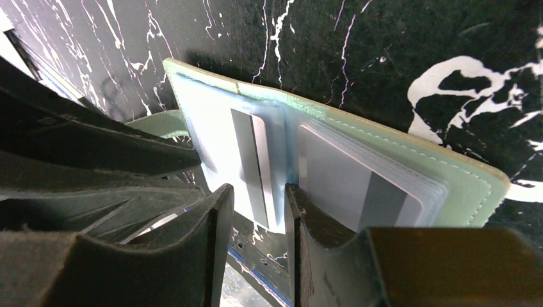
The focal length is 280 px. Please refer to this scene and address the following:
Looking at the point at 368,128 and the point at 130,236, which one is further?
the point at 130,236

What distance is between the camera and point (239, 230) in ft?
0.854

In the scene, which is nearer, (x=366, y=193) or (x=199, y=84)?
(x=366, y=193)

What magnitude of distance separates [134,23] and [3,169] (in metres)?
0.109

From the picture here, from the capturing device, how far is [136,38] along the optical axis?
17.6 centimetres

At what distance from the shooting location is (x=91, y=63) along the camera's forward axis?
269 mm

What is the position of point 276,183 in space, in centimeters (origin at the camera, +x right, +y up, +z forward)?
(0.2, -1.4, 14.5)

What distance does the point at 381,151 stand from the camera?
0.317 feet

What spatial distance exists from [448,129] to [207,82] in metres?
0.107

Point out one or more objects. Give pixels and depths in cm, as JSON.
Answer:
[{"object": "credit cards", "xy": [253, 160], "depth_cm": 14.4}]

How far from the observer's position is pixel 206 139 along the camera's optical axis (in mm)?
166

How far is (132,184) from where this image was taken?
136mm

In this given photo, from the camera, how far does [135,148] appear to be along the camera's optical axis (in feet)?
0.507

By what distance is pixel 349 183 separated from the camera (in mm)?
111

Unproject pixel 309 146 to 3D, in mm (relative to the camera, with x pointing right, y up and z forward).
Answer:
(16, 4, 117)

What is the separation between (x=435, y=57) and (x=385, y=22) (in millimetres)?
16

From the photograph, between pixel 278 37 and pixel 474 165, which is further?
pixel 278 37

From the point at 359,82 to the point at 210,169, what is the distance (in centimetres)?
12.2
